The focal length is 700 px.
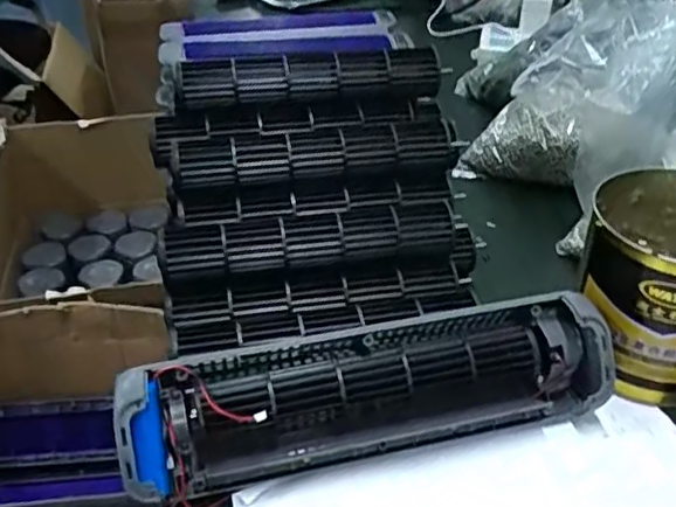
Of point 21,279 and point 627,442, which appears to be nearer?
point 627,442

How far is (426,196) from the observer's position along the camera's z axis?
1.826ft

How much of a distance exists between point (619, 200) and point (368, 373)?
0.23 metres

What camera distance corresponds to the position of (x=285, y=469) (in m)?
0.43

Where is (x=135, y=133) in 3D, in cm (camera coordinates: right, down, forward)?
(-32.1, -19.0, 110.7)

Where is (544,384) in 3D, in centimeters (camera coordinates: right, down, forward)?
(13.9, 8.9, 47.1)

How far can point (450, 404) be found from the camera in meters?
0.46

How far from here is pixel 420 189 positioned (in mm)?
558

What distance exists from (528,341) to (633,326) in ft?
0.23

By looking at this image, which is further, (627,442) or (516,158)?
(516,158)

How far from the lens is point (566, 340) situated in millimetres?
470

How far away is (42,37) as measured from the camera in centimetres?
126.5

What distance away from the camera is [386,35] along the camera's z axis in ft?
2.79

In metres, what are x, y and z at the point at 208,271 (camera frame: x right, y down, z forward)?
(-0.095, 0.013, 0.513)

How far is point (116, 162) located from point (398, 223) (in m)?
0.80

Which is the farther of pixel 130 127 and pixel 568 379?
pixel 130 127

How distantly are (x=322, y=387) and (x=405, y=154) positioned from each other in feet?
0.69

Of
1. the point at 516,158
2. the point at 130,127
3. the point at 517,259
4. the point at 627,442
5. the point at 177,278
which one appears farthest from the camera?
the point at 130,127

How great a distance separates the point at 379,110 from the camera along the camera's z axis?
0.59 meters

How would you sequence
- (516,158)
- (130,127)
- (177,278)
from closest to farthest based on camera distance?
(177,278)
(516,158)
(130,127)

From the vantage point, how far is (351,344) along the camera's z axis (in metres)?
0.44

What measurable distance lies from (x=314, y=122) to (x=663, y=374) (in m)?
0.33

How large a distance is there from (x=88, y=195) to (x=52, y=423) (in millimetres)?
549
